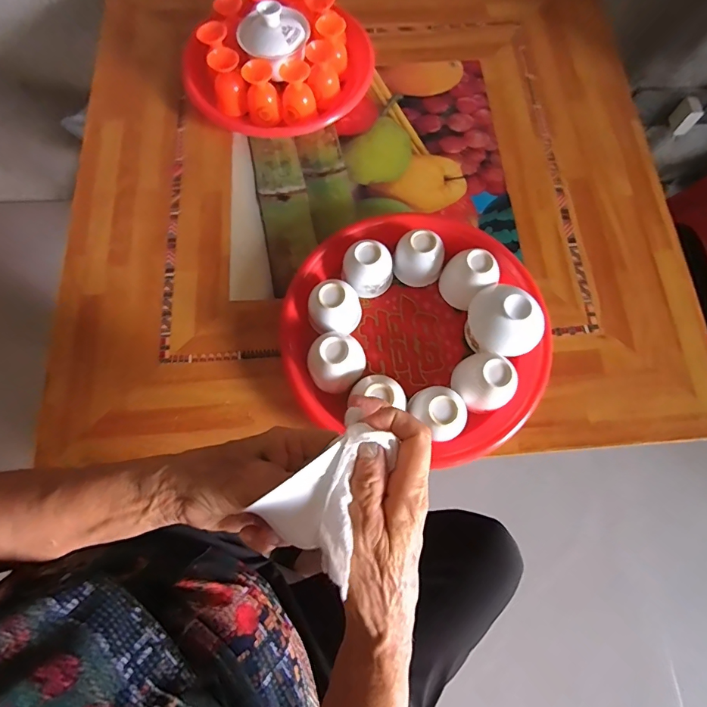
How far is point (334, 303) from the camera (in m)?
0.40
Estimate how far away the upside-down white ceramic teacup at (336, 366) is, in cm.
40.1
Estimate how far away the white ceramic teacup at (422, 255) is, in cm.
43.9
